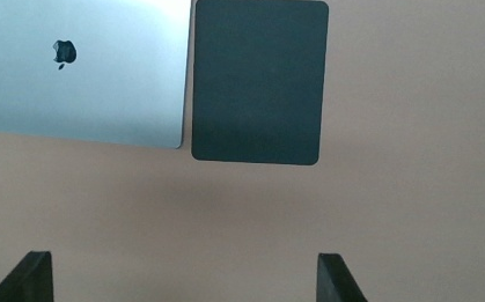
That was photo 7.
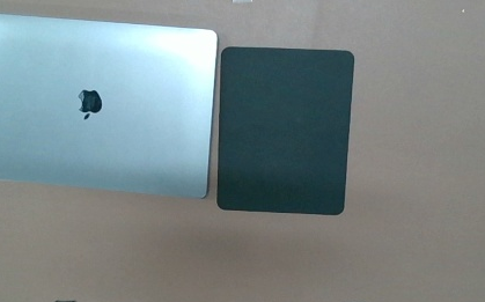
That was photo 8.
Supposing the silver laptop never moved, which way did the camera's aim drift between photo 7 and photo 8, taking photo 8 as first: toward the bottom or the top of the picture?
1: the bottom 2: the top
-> 1
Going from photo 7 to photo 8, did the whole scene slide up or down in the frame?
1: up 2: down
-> 2
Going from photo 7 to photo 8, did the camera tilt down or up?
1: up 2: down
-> 1
